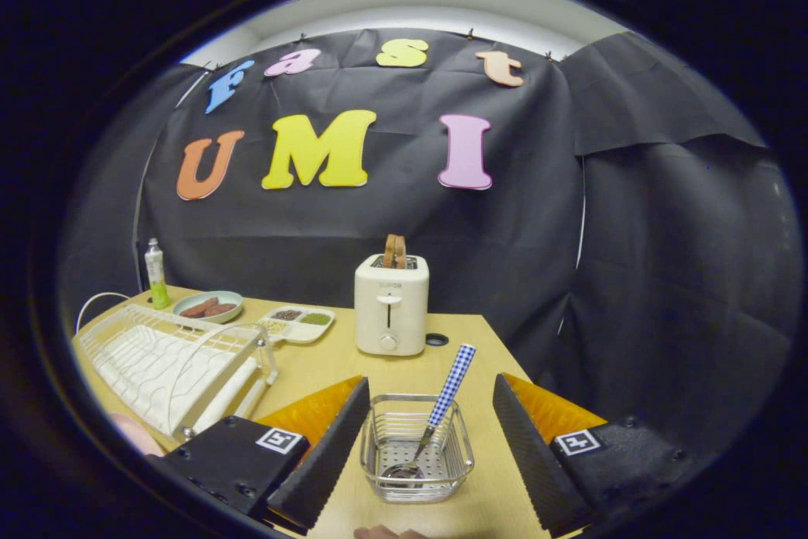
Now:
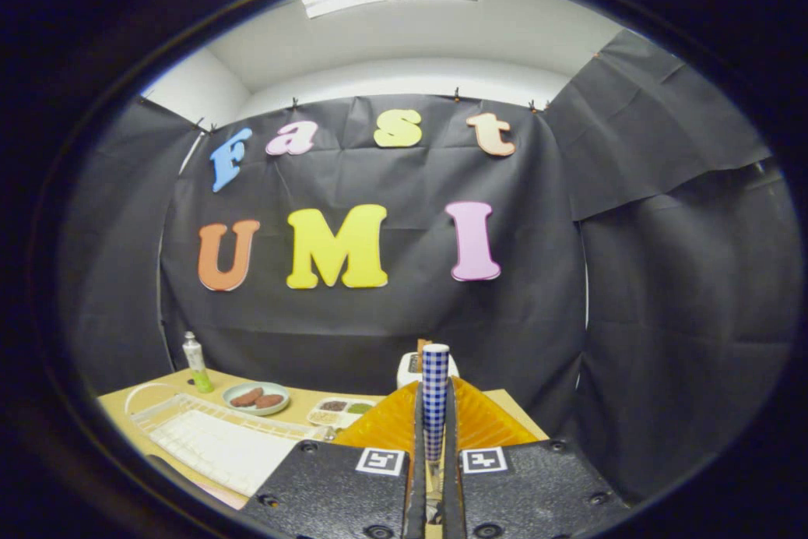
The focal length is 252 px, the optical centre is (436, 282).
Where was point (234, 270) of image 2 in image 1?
[211, 177]
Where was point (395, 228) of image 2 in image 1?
[383, 132]
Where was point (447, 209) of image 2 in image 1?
[442, 119]
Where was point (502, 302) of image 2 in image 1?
[490, 220]
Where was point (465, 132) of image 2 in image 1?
[472, 62]
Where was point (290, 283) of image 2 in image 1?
[265, 183]
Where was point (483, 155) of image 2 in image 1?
[489, 82]
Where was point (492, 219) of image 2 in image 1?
[489, 134]
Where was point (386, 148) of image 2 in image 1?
[387, 67]
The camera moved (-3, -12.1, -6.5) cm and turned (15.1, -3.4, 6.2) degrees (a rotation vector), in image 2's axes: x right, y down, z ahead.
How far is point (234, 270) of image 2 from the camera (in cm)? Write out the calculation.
Same point in image 1: (211, 177)
Lens distortion: too large to triangulate
Depth ~ 72.2 cm
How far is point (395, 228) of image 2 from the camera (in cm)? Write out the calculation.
Same point in image 1: (383, 132)
Lens distortion: too large to triangulate
Depth ~ 81.9 cm
